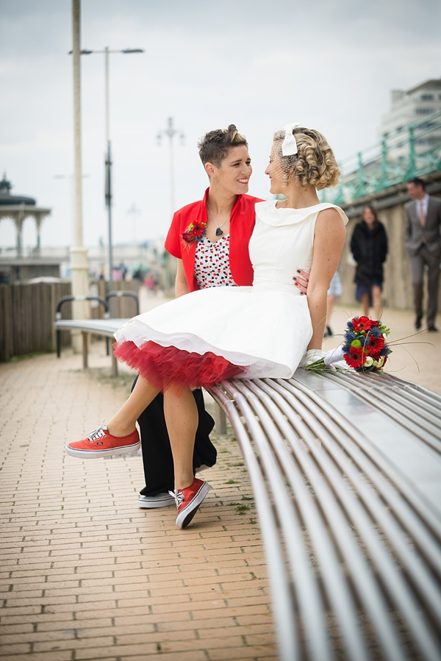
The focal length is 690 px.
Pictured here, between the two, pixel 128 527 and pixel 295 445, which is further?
pixel 128 527

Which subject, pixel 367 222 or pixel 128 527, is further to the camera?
pixel 367 222

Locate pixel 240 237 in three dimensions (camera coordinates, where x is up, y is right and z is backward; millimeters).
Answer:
(554, 120, -4094)

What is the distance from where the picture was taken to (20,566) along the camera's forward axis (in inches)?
122

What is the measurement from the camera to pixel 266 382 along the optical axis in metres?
3.11

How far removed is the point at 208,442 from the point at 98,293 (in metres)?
12.1

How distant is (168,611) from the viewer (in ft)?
8.59

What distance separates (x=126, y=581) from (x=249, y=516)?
0.99 meters

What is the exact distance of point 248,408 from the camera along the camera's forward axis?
8.69 ft

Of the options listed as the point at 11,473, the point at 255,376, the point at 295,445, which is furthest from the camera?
the point at 11,473

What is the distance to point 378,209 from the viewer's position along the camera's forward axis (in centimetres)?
1906

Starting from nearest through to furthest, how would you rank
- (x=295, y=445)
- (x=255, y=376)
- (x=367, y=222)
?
(x=295, y=445), (x=255, y=376), (x=367, y=222)

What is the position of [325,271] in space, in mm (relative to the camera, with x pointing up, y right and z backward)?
(301, 540, -3535)

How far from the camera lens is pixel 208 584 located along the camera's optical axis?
285cm

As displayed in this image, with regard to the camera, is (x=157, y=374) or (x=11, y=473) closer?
(x=157, y=374)

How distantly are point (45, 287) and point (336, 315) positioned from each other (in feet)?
25.6

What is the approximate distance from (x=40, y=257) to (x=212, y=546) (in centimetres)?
7616

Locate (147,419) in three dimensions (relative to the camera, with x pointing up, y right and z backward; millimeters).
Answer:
(-493, -405, -3822)

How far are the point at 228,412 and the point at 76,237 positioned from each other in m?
10.2

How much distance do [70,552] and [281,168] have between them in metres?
2.22

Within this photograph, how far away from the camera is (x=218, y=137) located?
4.07m

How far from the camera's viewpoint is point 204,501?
401 cm

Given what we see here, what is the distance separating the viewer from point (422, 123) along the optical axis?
50.5 ft
